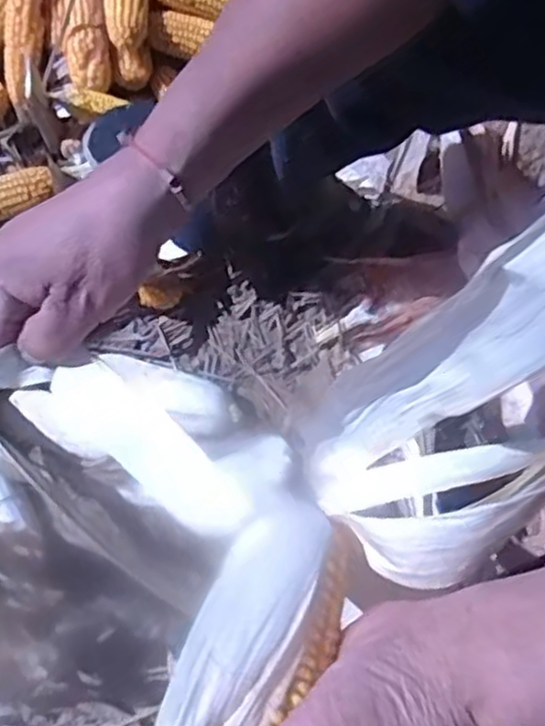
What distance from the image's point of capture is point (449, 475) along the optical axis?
0.978 feet

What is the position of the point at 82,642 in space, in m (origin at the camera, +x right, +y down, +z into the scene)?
(-0.157, 0.230, 0.609)

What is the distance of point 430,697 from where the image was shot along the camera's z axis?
0.236 meters

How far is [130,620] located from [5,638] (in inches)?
3.99

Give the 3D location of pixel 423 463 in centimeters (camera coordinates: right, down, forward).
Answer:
(6.2, 4.1, 30.3)

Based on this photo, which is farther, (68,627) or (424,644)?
(68,627)

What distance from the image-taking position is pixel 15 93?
78.8cm

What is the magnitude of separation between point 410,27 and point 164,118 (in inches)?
5.11

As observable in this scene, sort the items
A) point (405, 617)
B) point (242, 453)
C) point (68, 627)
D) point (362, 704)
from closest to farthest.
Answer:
point (362, 704) → point (405, 617) → point (68, 627) → point (242, 453)

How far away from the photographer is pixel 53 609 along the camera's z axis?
2.031ft

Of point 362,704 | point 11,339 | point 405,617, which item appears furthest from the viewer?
point 11,339

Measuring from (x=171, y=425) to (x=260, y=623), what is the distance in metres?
0.463

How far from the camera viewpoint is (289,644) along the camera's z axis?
10.42 inches

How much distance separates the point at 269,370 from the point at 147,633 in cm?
28.9

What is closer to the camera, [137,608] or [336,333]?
[137,608]

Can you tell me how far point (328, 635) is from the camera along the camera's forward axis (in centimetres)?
27.9

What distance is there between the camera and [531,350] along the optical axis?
0.210 metres

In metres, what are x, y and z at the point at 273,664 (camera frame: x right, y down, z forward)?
(0.000, 0.104, 0.257)

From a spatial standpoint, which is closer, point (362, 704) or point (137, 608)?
point (362, 704)

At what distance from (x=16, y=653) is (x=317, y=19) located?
52.7cm

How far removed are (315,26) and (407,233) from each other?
18.79 inches

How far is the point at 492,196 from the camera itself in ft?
2.196

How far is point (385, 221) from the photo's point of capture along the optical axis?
0.791 meters
